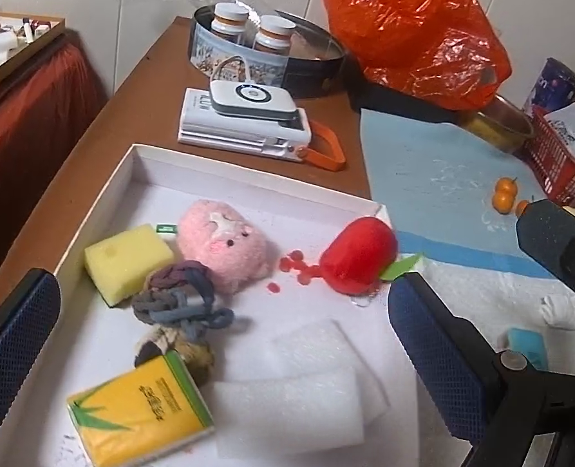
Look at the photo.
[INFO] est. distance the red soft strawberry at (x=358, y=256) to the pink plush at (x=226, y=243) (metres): 0.10
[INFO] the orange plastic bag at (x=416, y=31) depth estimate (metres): 0.52
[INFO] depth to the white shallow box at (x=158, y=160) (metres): 0.35
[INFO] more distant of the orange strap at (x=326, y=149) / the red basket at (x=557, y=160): red basket
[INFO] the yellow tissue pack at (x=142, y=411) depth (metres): 0.19
